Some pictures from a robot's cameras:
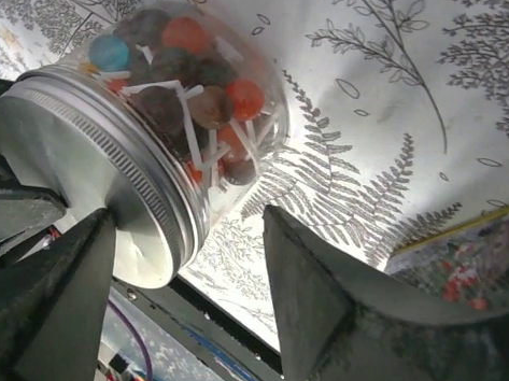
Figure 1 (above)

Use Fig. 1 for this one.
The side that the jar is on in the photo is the left.
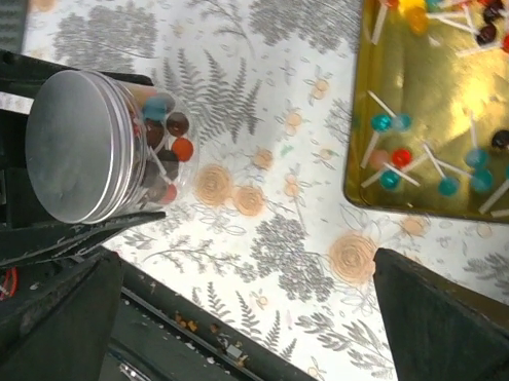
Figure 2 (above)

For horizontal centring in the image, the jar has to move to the right.
